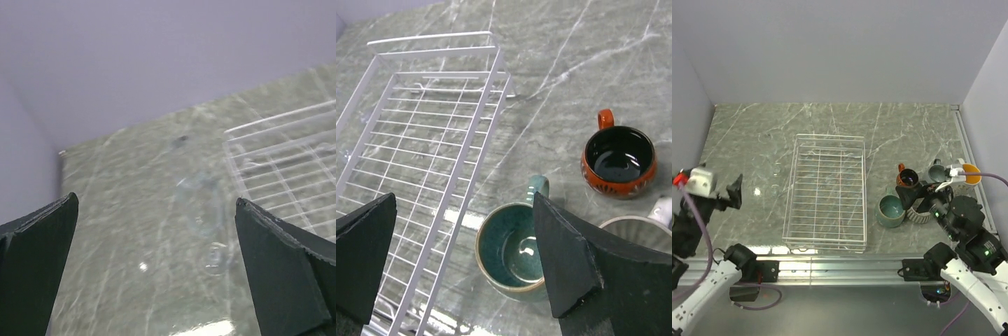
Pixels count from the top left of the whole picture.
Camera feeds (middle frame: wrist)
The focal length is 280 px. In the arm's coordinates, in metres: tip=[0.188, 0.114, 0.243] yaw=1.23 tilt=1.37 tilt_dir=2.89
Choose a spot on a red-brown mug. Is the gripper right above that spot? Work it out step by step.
Red-brown mug: pixel (619, 160)
Going straight down, the gripper lands at: (548, 262)
Gap right in the image ≈ 0.105 m
Gap up in the image ≈ 0.118 m
Image right, in the arm's axes = (cos(yaw), sin(yaw)) = (cos(1.23), sin(1.23)) = (0.334, 0.942)
Image up, in the arm's axes = (-sin(yaw), cos(yaw)) = (-0.942, 0.334)
Move = gap right · image right + gap up · image up = 0.105 · (0.334, 0.942) + 0.118 · (-0.942, 0.334) = (-0.076, 0.138) m
Goal = tip + move = (0.188, 0.114) + (-0.076, 0.138) = (0.112, 0.252) m
Length of the move = √((-0.076)² + 0.138²) = 0.158 m
Lined up (within 0.02 m)? 0.158 ≥ 0.02, so no
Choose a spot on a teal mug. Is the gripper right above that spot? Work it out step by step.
Teal mug: pixel (512, 252)
Going straight down, the gripper lands at: (548, 262)
Gap right in the image ≈ -0.043 m
Gap up in the image ≈ 0.013 m
Image right, in the arm's axes = (cos(yaw), sin(yaw)) = (cos(1.23), sin(1.23)) = (0.334, 0.942)
Image up, in the arm's axes = (-sin(yaw), cos(yaw)) = (-0.942, 0.334)
Move = gap right · image right + gap up · image up = -0.043 · (0.334, 0.942) + 0.013 · (-0.942, 0.334) = (-0.027, -0.036) m
Goal = tip + move = (0.188, 0.114) + (-0.027, -0.036) = (0.161, 0.078) m
Length of the move = √((-0.027)² + (-0.036)²) = 0.045 m
Lined up (within 0.02 m)? 0.045 ≥ 0.02, so no
